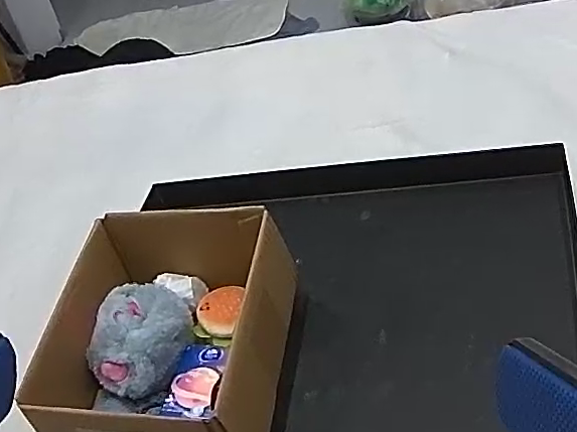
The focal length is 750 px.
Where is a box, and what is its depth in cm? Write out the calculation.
Position in the image: (230, 248)
Opposite edges: (51, 316), (282, 359)
Apparent size = sqrt((282 - 51)^2 + (359 - 316)^2) = 235 px
Physical size: about 17.8 cm
Distance = focal length * physical size / apparent size = 750 * 17.8 / 235 = 56.8 cm
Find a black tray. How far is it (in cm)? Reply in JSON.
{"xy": [431, 261], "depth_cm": 61.8}
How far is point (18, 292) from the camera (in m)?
0.741
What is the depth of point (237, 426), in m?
0.458
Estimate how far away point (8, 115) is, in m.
1.076
